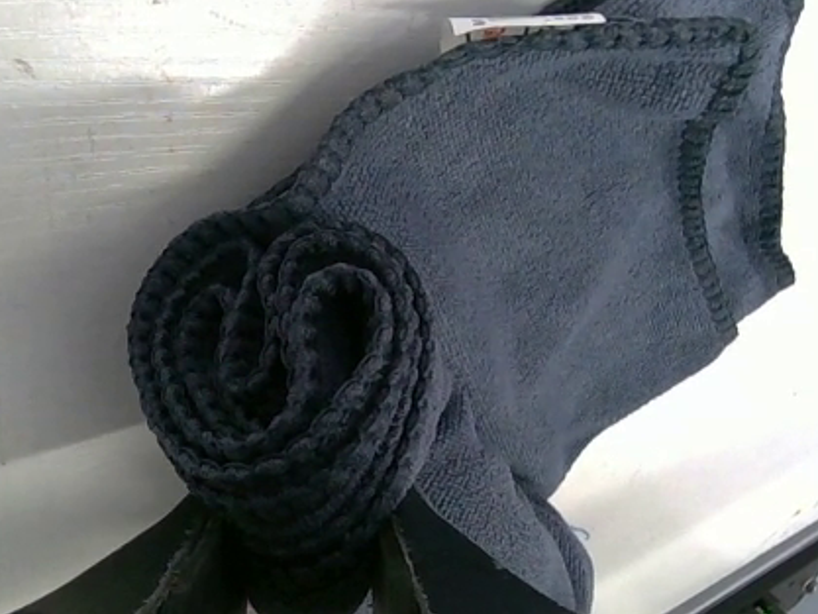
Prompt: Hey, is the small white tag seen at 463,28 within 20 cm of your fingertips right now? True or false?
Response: True.

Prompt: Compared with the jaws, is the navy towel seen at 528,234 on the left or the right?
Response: Going by the photo, right.

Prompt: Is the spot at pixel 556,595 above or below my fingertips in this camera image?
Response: In the camera image, the spot at pixel 556,595 is below the fingertips.

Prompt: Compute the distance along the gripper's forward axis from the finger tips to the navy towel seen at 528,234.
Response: Something like 4.7 cm.

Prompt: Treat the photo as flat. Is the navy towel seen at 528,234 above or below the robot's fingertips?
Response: The navy towel seen at 528,234 appears above the robot's fingertips in the photo.

